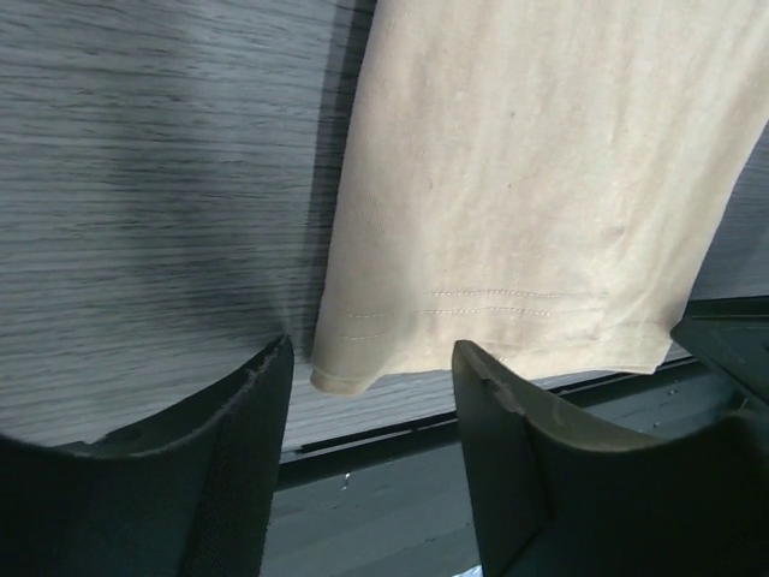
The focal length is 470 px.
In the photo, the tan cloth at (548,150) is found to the right of the gripper.
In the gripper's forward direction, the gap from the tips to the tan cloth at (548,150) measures 2.3 inches.
